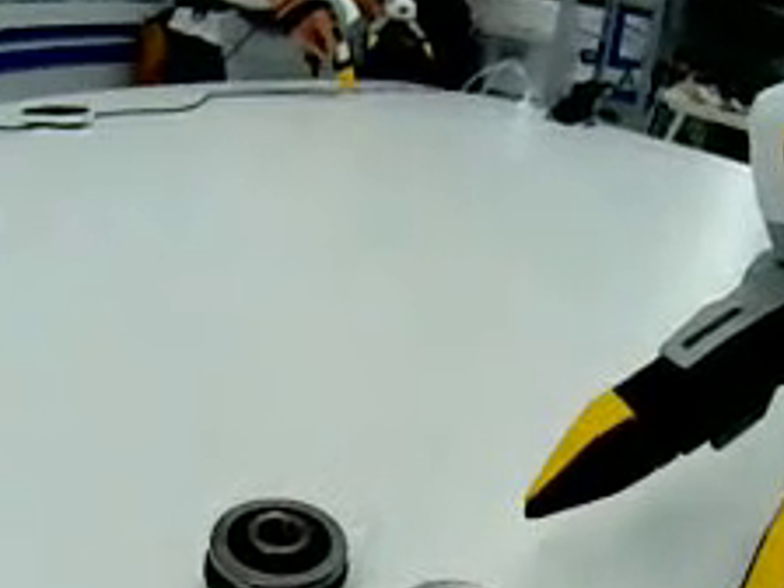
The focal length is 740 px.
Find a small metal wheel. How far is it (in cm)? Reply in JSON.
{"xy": [278, 561], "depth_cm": 20.9}
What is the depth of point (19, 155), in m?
0.698
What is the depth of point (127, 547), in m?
0.229
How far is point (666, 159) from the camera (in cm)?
127.8
